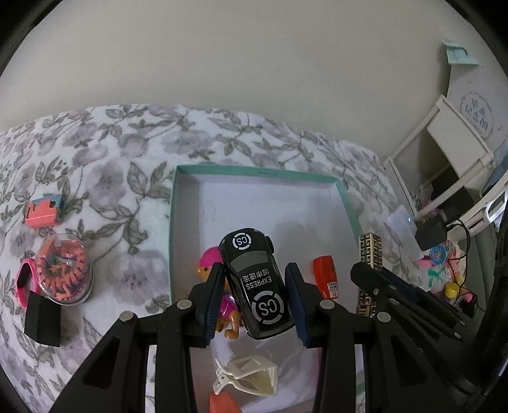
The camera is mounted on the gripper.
The black toy car at pixel (256,284) is approximately 30 mm in width.
Of the red tube at pixel (325,280) and the black toy car at pixel (256,284), the lower depth value goes to the black toy car.
Relative to the camera, the floral blanket at pixel (111,149) sits at a depth of 221 mm.
The camera depth at the teal-rimmed white box at pixel (254,172) is 238 mm.
